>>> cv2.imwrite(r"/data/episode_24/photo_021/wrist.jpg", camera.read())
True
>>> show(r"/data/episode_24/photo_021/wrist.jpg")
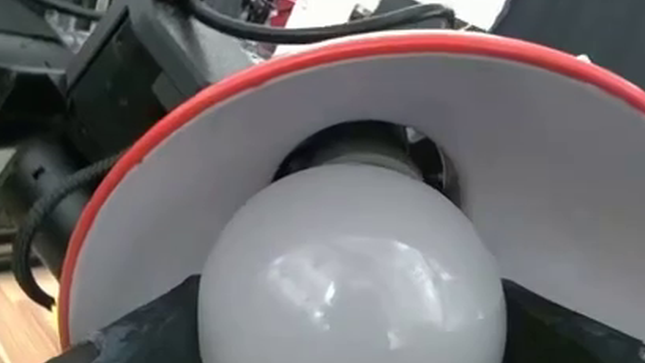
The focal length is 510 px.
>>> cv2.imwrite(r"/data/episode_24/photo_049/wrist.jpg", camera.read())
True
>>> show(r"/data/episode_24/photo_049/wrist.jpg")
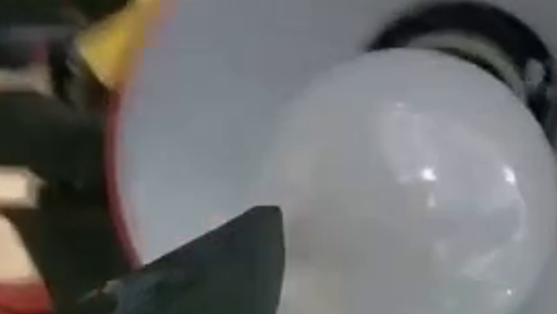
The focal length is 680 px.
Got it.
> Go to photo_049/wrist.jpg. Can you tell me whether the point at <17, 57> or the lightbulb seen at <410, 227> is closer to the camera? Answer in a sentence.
The lightbulb seen at <410, 227> is closest.
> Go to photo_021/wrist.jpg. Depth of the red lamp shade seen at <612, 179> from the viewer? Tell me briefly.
Depth: 0.105 m.
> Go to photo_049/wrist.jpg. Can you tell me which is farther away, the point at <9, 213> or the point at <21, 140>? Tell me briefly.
Looks like the point at <9, 213>.
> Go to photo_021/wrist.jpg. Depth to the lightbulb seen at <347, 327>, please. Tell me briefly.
0.081 m or so.
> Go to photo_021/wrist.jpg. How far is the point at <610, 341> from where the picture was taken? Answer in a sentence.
I'd estimate 0.075 m.
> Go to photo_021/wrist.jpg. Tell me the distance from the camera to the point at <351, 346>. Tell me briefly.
About 0.080 m from the camera.
